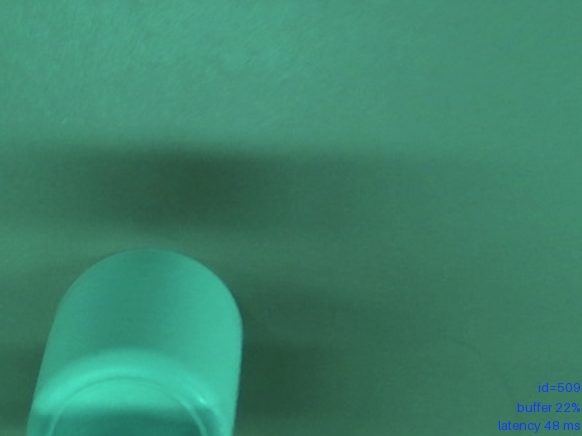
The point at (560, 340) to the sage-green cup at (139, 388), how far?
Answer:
18.4 cm
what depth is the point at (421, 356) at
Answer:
26.0 cm
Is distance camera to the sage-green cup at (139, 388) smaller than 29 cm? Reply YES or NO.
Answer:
YES
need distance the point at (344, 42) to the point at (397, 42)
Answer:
1.9 cm
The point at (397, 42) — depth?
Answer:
23.5 cm
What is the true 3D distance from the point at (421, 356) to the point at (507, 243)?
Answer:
5.7 cm
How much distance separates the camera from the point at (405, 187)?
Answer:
24.6 cm
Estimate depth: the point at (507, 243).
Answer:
25.7 cm
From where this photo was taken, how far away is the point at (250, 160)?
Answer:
23.4 cm
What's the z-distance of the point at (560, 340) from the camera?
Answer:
26.8 cm
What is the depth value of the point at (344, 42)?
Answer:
23.2 cm
